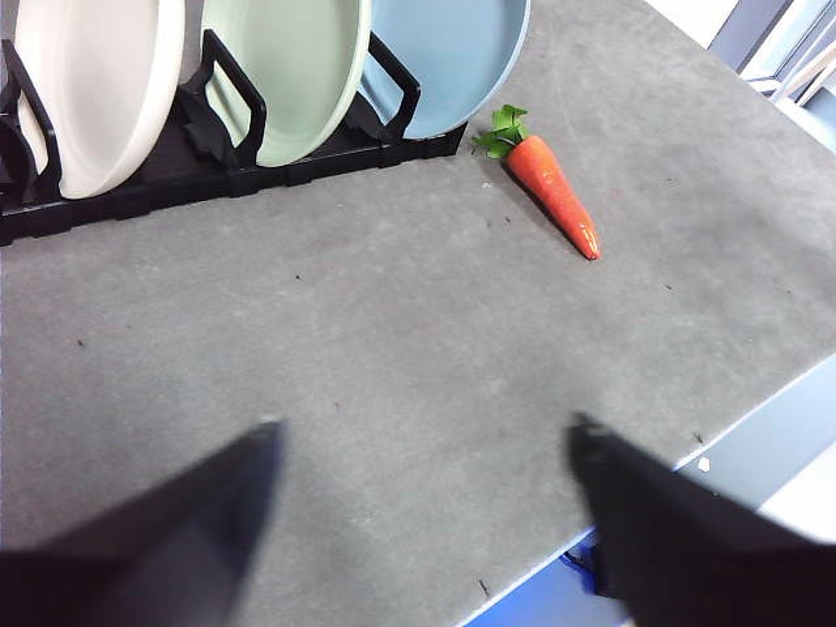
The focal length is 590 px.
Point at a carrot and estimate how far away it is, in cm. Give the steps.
Pixel: (529, 157)
Endpoints: (493, 120), (593, 223)
Size in the image = sqrt((593 - 493)^2 + (223 - 120)^2) = 144 px
Actual size ≈ 14.7 cm
Distance from the camera = focal length * actual size / size in the image = 590 * 14.7 / 144 = 60.2 cm
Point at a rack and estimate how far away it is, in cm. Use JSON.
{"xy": [192, 163], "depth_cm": 46.5}
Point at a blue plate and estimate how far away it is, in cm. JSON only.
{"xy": [460, 46], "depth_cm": 53.0}
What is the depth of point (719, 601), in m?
0.08
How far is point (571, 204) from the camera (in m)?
0.55
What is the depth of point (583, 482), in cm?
12.1
